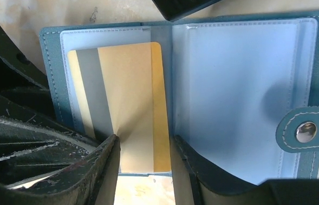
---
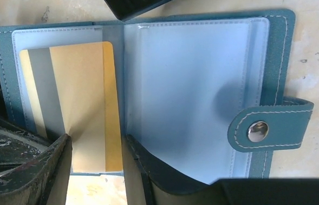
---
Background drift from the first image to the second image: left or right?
Left.
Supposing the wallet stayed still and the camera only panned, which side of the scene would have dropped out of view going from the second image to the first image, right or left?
Right.
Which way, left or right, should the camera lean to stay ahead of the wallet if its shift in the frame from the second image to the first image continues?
Right.
